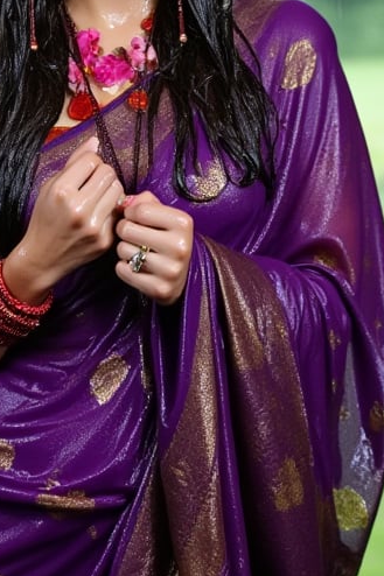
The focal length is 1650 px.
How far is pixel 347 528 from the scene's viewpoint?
176cm

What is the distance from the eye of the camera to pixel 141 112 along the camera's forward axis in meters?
1.68

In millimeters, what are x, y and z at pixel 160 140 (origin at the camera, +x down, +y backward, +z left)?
(-150, -1667, 32)

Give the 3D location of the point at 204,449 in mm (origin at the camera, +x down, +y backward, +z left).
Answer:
(154, -1579, -12)

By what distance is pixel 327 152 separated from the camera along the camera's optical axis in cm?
173

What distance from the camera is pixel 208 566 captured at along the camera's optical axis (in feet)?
5.17

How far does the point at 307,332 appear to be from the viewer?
1.66m

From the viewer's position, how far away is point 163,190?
5.41 feet

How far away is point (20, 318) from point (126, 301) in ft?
0.42

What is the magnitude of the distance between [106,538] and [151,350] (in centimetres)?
20

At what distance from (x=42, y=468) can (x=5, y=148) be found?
326 millimetres

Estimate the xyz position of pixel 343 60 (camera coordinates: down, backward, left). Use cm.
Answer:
(-129, -932, -86)

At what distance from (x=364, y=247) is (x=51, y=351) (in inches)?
13.7

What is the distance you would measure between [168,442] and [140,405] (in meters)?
0.10

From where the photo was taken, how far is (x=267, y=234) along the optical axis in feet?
5.66

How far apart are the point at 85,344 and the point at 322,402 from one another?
0.82 feet

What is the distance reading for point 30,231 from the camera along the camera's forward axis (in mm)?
1545

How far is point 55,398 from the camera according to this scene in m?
1.67
